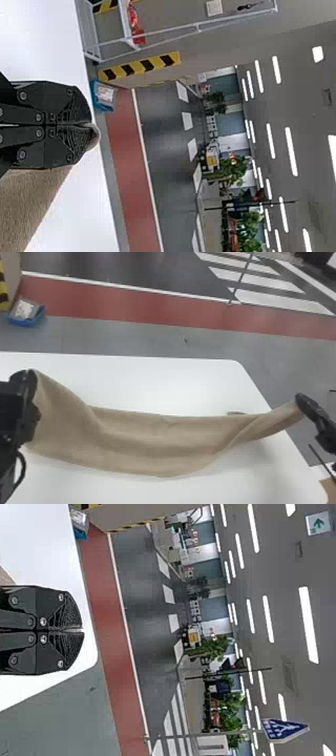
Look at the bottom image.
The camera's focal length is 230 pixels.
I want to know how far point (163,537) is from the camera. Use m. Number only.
6.92
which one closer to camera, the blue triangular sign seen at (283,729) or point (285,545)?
blue triangular sign seen at (283,729)
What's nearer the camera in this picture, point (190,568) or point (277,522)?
point (277,522)
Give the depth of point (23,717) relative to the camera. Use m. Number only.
1.25
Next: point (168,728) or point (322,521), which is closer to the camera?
point (322,521)
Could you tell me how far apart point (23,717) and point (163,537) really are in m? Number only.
6.61
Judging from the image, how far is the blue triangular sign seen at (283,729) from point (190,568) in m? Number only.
9.40
